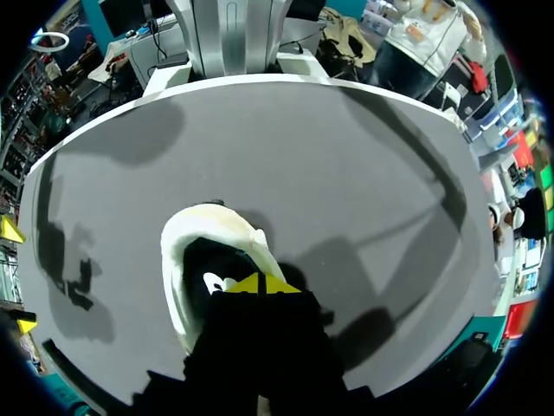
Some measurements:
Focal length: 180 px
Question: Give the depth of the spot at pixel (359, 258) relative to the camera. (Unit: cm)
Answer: 19.9

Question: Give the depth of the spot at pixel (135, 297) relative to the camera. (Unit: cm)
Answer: 16.1

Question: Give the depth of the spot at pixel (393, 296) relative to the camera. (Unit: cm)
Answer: 18.6

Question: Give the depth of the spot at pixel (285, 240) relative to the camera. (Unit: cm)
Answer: 20.0

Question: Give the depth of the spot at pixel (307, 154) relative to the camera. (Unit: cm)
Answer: 23.6

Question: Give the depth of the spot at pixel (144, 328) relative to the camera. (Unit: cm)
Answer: 15.0

